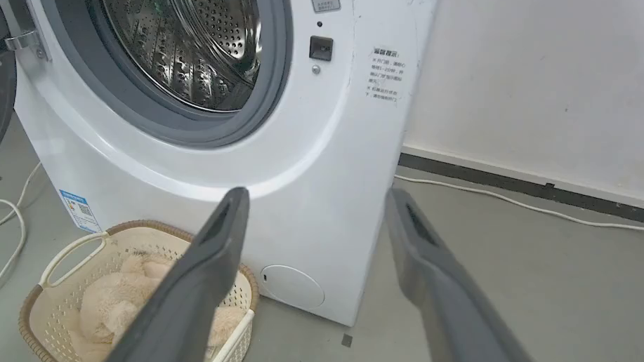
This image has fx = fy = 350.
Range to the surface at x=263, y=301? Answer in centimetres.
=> ~65.2 centimetres
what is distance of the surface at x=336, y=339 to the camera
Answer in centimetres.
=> ~61.1 centimetres
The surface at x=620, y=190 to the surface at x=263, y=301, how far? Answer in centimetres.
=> ~89.1 centimetres
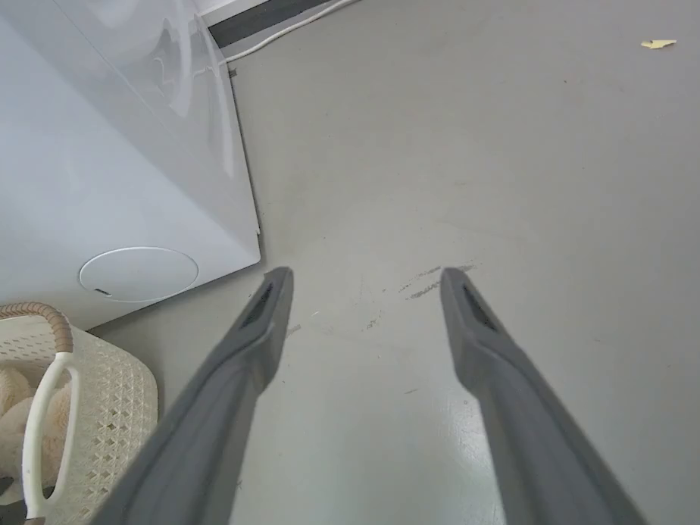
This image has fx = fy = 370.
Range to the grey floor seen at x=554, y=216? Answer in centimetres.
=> ~45.1 centimetres
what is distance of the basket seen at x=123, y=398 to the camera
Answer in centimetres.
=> ~35.0 centimetres
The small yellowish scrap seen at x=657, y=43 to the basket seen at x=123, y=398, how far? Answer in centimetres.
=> ~82.9 centimetres
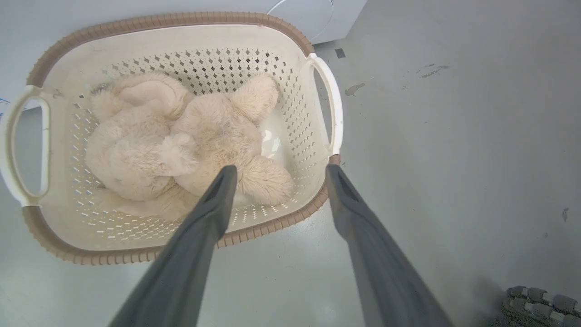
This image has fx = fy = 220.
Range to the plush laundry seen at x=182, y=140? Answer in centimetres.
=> ~21.4 centimetres
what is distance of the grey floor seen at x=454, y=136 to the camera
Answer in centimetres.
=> ~42.6 centimetres
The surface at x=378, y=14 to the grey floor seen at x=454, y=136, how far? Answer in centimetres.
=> ~30.0 centimetres
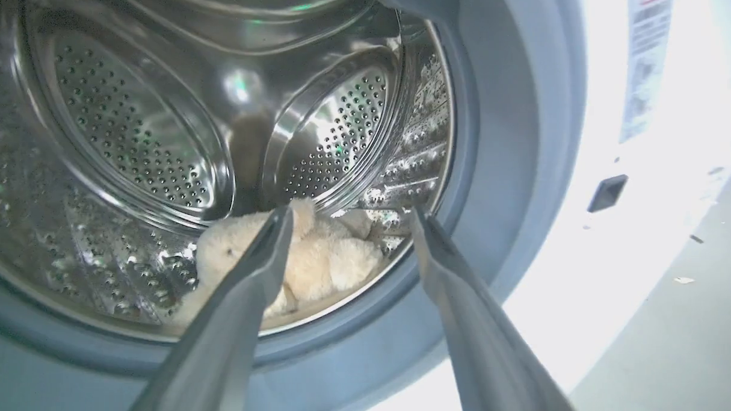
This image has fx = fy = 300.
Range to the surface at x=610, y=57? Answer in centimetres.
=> ~12.4 centimetres
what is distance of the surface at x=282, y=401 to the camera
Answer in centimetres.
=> ~21.5 centimetres
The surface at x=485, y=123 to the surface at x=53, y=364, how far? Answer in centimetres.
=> ~28.1 centimetres
